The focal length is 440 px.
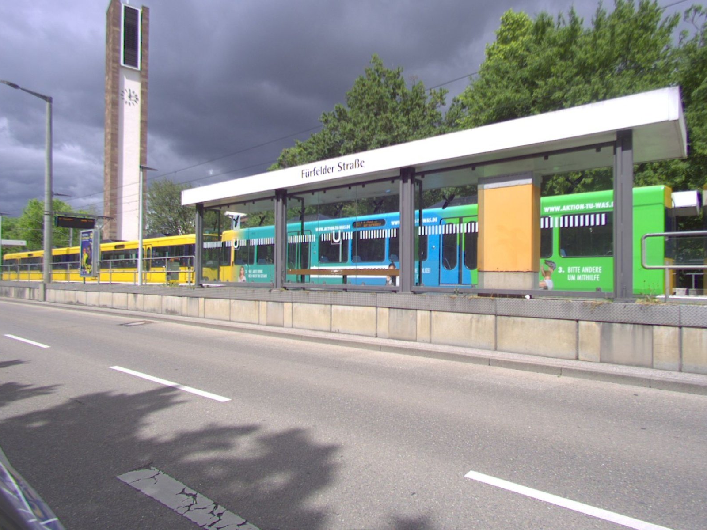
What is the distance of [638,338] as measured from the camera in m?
5.72

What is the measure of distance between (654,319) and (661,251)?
570 centimetres

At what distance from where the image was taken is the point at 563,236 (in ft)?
21.2

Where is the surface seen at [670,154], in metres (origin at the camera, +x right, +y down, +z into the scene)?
(5.26, -1.78, 7.19)

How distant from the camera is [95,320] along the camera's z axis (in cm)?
1359

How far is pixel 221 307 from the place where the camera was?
11.8m

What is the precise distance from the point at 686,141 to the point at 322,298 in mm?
6785

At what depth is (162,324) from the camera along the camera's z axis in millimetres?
12023

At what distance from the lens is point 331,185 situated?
32.7 ft

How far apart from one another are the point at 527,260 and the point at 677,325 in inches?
82.2

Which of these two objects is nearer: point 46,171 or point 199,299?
point 199,299

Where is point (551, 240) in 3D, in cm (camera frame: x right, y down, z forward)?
(306, -37, 676)

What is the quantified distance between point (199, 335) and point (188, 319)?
2.30 metres

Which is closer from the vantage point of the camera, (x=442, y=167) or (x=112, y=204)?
(x=442, y=167)

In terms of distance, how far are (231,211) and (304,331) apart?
6266mm

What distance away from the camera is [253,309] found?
10.8m

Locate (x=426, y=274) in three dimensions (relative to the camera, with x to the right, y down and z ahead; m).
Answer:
(2.36, 0.29, 14.12)

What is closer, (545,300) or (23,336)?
(545,300)

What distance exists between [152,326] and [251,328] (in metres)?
3.27

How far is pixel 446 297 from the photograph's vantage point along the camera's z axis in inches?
296

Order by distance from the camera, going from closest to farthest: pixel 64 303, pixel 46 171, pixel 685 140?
1. pixel 685 140
2. pixel 64 303
3. pixel 46 171

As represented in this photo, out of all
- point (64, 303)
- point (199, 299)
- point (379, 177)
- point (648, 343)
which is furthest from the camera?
point (64, 303)

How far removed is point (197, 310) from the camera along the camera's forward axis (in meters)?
12.5
